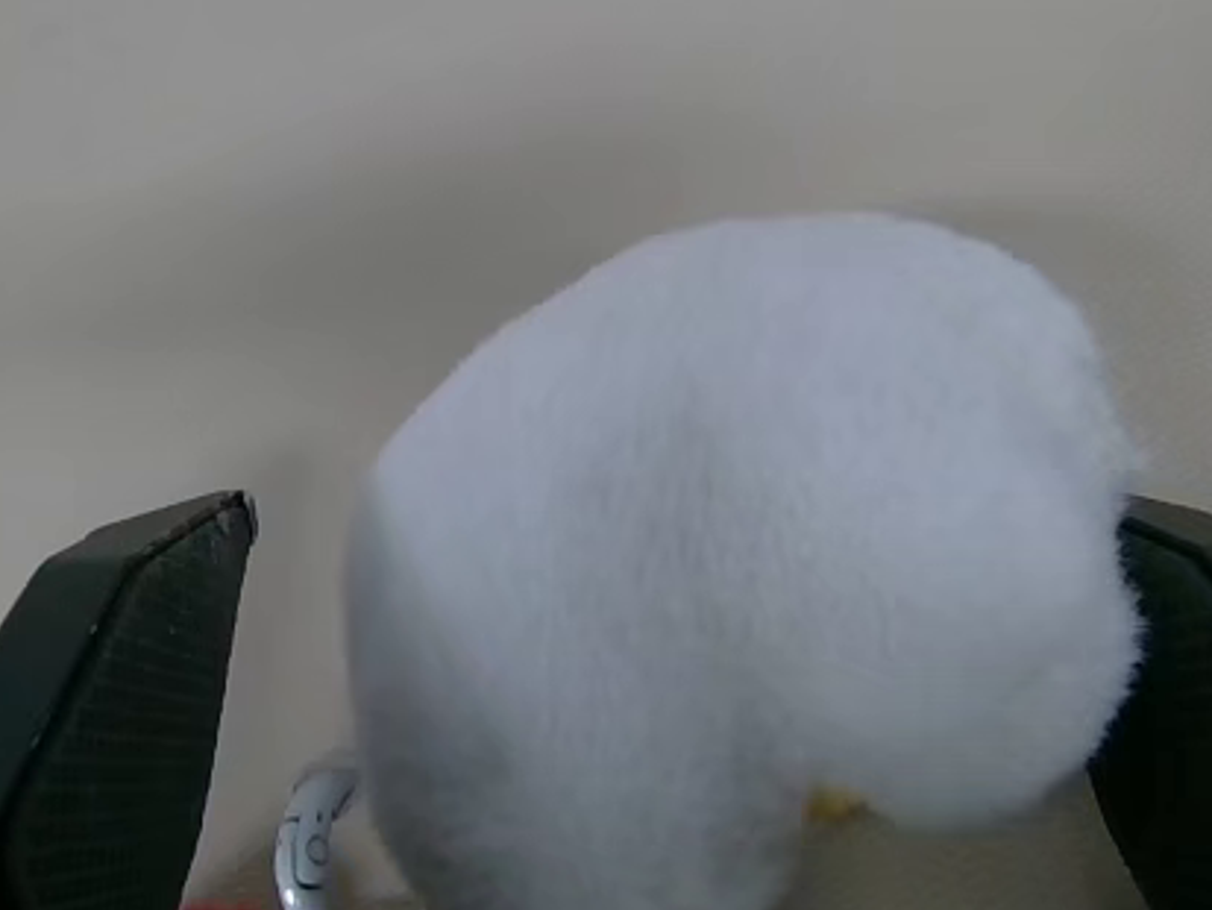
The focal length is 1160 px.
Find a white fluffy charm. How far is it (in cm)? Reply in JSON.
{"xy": [740, 603], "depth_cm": 7.2}
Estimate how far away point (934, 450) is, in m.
0.076
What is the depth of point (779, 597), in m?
0.073
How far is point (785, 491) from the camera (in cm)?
7.3
